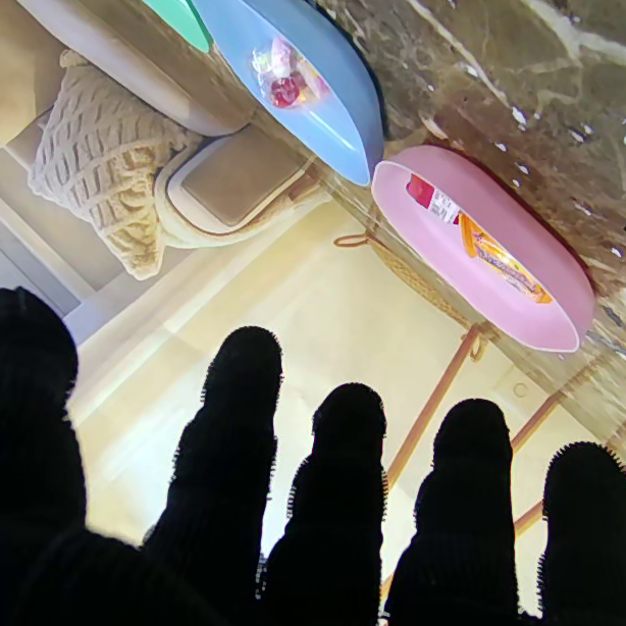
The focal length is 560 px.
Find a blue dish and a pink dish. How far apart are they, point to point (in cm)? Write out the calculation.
Blue dish: pixel (253, 11), depth ≈ 24.7 cm
Pink dish: pixel (529, 238), depth ≈ 23.7 cm
Difference in the image plane ≈ 15.6 cm
Depth difference = 24.7 - 23.7 = 1.0 cm
Total distance = √(difference in the image plane² + depth difference²) = √(15.6² + 1.0²) = 15.6 cm
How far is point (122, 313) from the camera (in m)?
0.57
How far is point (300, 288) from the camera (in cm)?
62.6
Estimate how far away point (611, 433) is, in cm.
47.2
